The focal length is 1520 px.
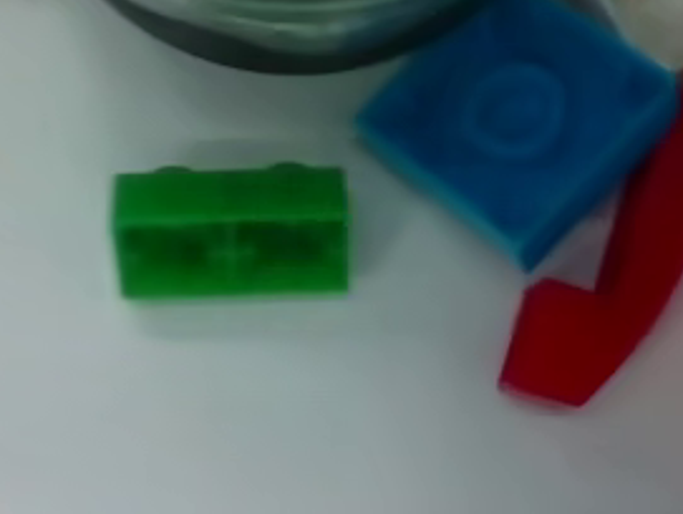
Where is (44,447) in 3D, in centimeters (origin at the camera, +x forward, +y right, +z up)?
(21.4, -4.1, -2.6)

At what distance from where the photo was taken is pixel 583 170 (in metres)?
0.206

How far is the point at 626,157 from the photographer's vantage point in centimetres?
20.7

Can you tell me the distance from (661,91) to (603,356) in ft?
0.120

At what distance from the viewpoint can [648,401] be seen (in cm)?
21.8

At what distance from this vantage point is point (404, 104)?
209 millimetres

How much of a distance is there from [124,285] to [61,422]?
2.2 cm

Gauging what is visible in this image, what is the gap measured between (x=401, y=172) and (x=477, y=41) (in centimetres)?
2.2

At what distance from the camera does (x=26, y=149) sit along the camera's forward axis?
218mm

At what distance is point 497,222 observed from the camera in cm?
20.7

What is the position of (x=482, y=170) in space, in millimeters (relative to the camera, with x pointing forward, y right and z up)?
(208, 19, 12)

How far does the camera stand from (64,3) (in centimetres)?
22.1

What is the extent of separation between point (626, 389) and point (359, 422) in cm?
3.8

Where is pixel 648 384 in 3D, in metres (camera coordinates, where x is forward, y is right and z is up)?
(0.218, 0.044, -0.018)

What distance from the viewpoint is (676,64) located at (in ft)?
0.691

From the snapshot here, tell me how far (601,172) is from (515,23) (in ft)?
0.078

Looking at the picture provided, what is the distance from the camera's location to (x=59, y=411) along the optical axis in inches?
8.45

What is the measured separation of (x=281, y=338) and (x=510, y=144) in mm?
42
